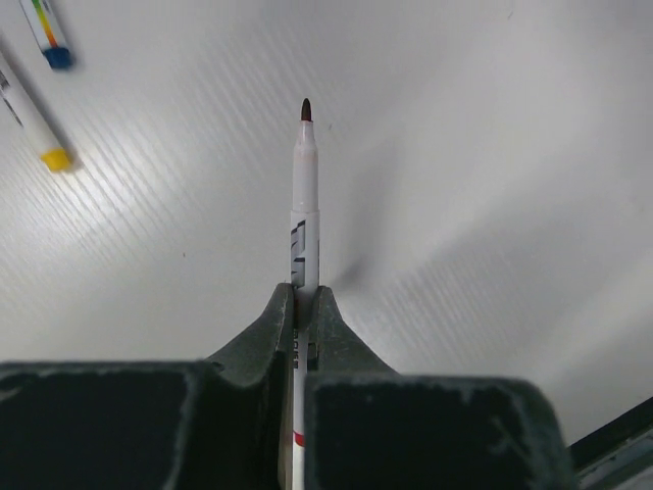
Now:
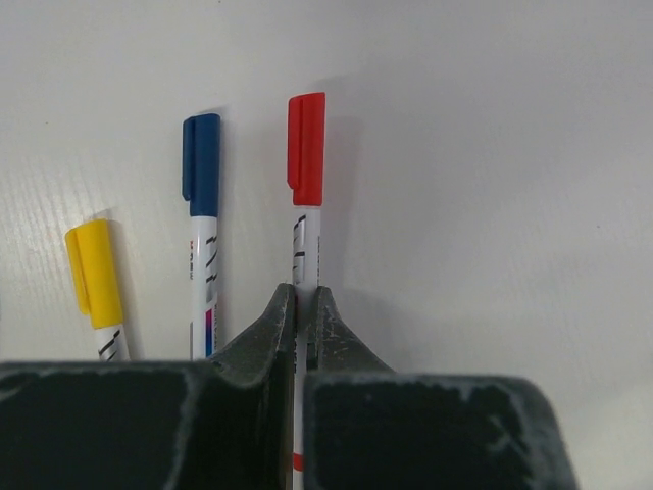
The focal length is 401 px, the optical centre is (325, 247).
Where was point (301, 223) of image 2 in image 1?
moved
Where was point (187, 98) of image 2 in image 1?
out of view
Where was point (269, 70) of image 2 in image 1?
out of view
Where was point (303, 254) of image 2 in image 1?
moved
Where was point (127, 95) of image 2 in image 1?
out of view
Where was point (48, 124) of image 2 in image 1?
out of view
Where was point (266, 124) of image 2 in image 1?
out of view
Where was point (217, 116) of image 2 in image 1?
out of view
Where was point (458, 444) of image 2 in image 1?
on the gripper
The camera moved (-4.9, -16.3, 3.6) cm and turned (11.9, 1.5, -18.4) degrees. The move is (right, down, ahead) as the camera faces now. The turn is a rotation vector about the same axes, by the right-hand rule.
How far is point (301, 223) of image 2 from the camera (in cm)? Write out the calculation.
In image 1: it moved, so can't triangulate
Depth: about 14.9 cm
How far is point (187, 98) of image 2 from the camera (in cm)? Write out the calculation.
In image 1: out of view, so can't triangulate
Depth: about 16.4 cm
